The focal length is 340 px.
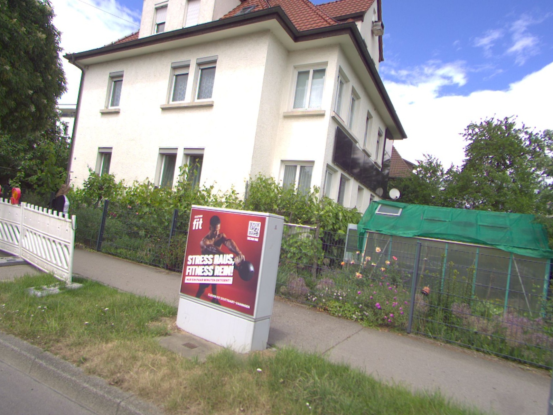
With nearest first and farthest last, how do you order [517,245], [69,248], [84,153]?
[69,248], [517,245], [84,153]

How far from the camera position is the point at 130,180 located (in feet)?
43.3

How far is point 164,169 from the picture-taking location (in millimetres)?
12778

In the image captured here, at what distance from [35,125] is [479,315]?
37.3ft

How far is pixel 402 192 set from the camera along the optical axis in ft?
69.9

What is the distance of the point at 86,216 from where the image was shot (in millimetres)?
9695

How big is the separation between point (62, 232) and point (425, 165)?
71.6 feet

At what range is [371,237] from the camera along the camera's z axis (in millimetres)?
9132

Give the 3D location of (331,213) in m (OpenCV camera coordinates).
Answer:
(1.75, 0.18, 10.85)

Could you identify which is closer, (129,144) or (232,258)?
(232,258)

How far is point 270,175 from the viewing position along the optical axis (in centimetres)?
1157

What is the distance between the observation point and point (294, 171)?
11.5 meters

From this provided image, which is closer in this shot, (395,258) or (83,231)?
(395,258)

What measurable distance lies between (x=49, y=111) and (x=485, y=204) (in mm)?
19448

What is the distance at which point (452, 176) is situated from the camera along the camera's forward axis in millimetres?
19742

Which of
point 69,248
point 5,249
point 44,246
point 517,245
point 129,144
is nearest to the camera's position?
point 69,248

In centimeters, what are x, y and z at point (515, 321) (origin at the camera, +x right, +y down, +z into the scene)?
(352, 162, 505)

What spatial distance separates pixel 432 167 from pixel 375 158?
22.8ft

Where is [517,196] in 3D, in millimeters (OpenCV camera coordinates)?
(12488, -532, 17981)

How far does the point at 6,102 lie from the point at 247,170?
609cm

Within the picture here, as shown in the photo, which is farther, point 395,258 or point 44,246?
point 395,258

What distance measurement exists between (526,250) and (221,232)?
22.5 feet

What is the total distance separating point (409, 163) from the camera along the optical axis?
32.6 m
